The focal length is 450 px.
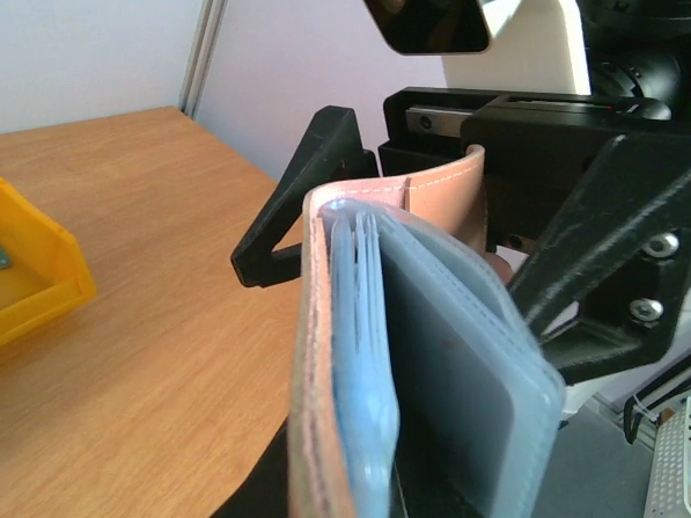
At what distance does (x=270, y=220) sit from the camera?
0.528ft

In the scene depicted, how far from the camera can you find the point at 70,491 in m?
0.372

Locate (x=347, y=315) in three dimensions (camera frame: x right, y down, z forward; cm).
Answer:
(0.0, 0.9, 7.1)

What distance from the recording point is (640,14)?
16.2 centimetres

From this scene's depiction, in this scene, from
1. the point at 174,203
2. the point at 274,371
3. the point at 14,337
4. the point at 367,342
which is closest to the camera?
the point at 367,342

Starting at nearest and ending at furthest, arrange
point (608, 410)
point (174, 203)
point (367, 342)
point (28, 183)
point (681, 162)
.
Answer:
point (367, 342)
point (681, 162)
point (28, 183)
point (174, 203)
point (608, 410)

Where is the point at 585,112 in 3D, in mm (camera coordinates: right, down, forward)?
(68, -41, 128)

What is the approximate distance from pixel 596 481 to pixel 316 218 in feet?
2.435

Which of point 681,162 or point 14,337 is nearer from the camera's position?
point 681,162

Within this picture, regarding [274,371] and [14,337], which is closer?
[14,337]

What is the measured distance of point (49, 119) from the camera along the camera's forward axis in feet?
2.281

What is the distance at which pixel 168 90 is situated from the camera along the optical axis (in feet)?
2.865

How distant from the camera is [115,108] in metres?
0.792

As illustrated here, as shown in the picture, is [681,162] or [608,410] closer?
[681,162]

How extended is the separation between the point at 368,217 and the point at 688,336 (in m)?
0.824

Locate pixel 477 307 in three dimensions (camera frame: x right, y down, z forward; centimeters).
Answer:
(2.1, 0.8, 7.4)

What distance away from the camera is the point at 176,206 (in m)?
0.686

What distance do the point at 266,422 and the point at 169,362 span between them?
0.412 ft

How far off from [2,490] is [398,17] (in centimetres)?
44.2

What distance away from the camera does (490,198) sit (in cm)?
16.2

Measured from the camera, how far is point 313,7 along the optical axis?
74.2 cm

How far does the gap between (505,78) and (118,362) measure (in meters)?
0.462

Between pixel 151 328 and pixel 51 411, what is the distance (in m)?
0.131
